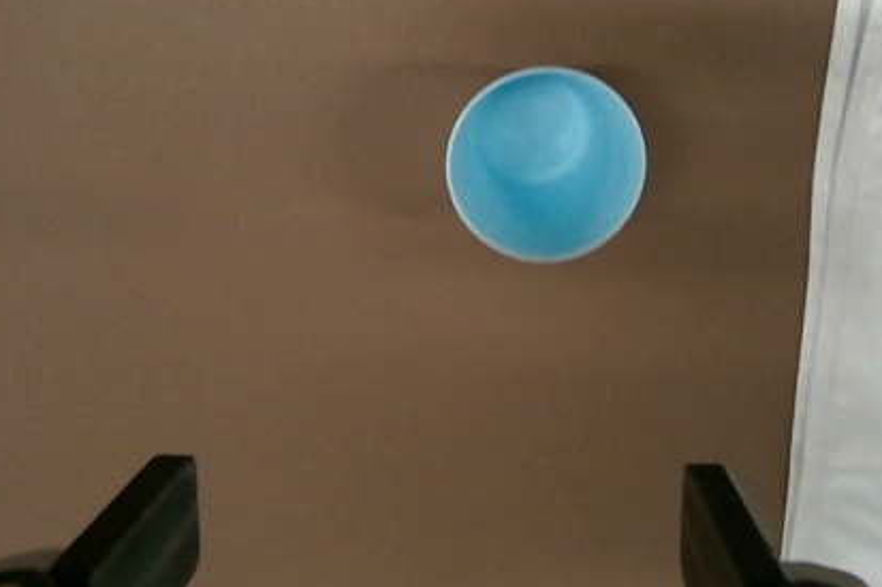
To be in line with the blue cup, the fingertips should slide 4 cm right.
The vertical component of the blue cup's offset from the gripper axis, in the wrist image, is 5 cm up.
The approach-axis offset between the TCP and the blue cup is 24 cm.
